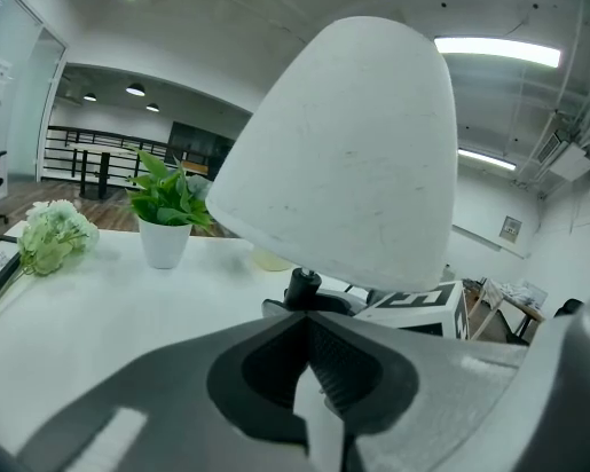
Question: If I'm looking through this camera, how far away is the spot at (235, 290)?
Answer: 31.6 centimeters

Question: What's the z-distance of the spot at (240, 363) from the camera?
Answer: 5.5 centimeters

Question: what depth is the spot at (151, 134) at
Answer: 290.4 centimeters

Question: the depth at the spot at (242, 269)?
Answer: 38.7 centimeters

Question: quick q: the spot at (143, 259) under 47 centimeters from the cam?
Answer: yes

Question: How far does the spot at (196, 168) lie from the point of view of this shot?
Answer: 233.7 centimeters

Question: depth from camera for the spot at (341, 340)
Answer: 7.4 centimeters

